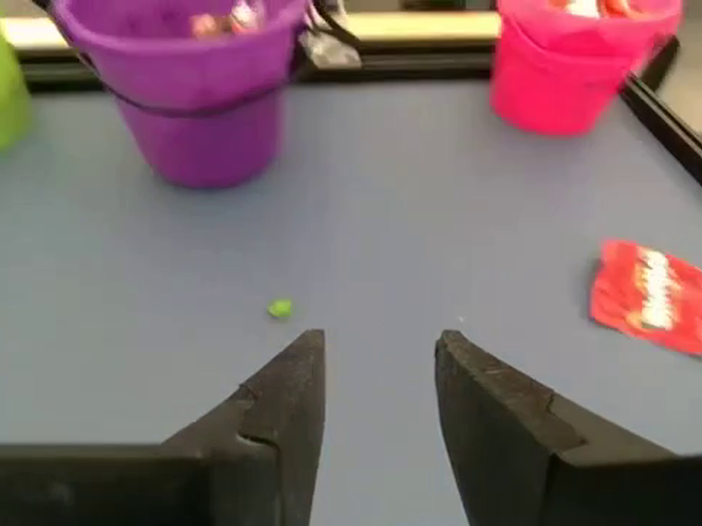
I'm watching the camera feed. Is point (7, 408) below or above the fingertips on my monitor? below
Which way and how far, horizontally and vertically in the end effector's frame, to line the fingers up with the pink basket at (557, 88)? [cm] 18.3 cm to the right; 5.6 cm up
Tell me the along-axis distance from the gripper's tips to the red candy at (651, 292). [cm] 20.0 cm
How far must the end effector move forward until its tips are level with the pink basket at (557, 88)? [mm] 354 mm
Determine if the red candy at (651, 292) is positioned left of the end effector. no
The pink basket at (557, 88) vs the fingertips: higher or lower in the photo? higher
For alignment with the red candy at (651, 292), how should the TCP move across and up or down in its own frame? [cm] 20.2 cm to the right; 7.4 cm down
